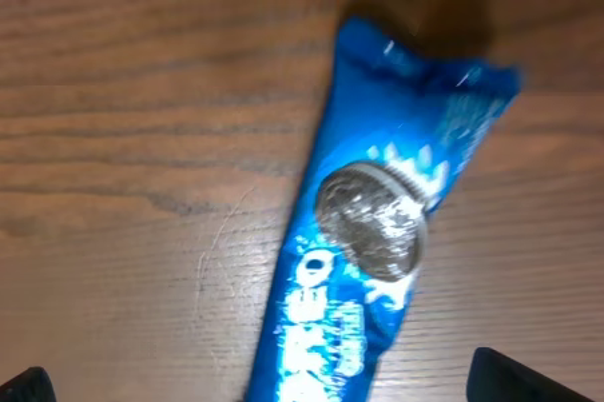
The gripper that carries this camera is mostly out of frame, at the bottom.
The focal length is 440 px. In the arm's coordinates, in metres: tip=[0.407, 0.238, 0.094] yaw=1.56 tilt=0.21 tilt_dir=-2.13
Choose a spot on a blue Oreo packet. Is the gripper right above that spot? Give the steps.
Blue Oreo packet: at (416, 107)
Going straight down, the gripper lands at: (288, 261)
Error right in the picture ≈ 0.040 m
Error up in the picture ≈ 0.059 m
Picture right, in the arm's axes = (cos(yaw), sin(yaw)) = (cos(1.56), sin(1.56)) = (0.011, 1.000)
Picture up, in the arm's axes = (-sin(yaw), cos(yaw)) = (-1.000, 0.011)
Move = error right * picture right + error up * picture up = 0.040 * (0.011, 1.000) + 0.059 * (-1.000, 0.011) = (-0.059, 0.041) m
Goal = tip + move = (0.407, 0.238) + (-0.059, 0.041) = (0.348, 0.279) m
Distance to move = sqrt((-0.059)^2 + 0.041^2) = 0.072 m
Lined up (within 0.02 m)? 0.072 >= 0.02, so no
